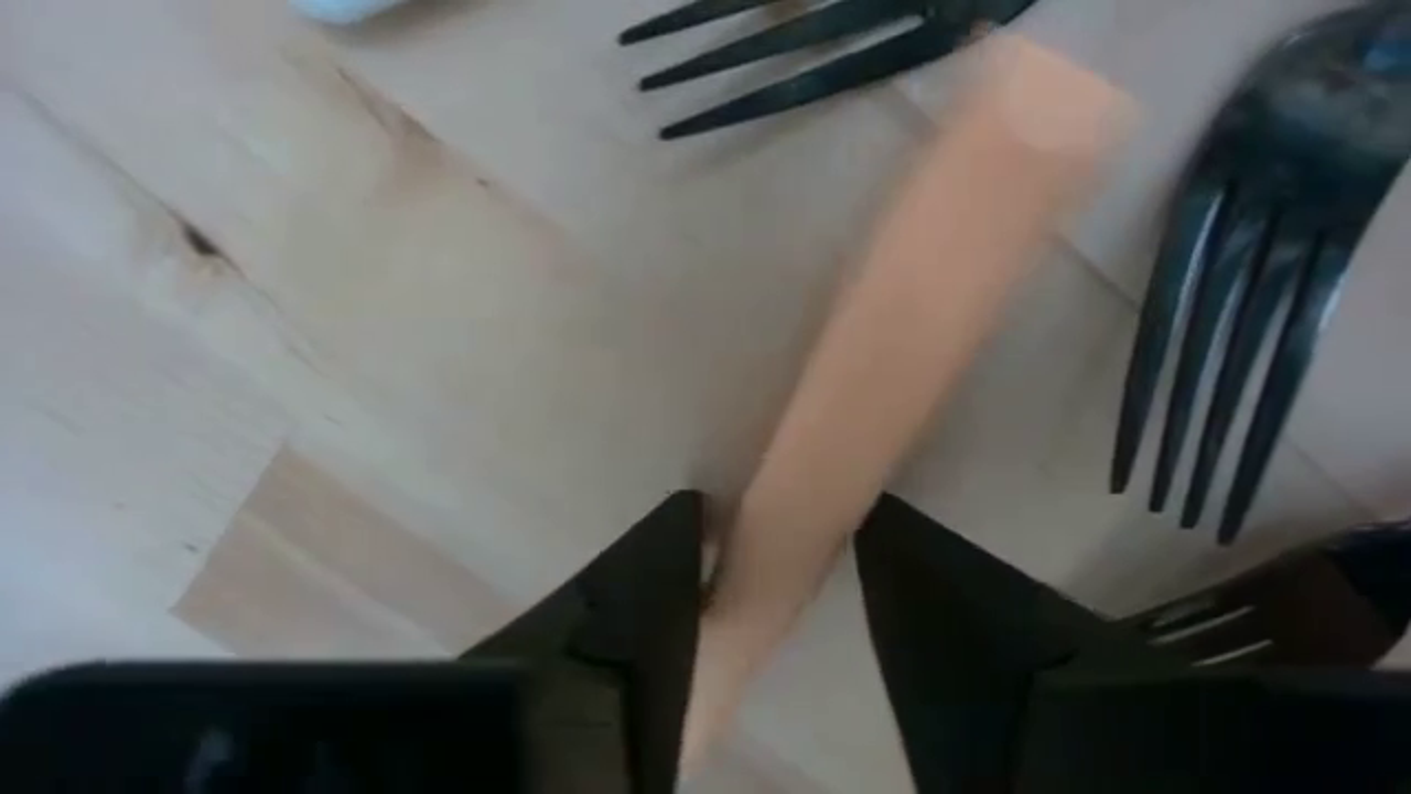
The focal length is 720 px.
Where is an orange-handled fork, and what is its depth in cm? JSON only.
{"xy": [927, 287], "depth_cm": 8.7}
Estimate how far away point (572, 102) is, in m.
0.09
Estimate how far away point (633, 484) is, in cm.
9.7
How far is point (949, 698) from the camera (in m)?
0.07
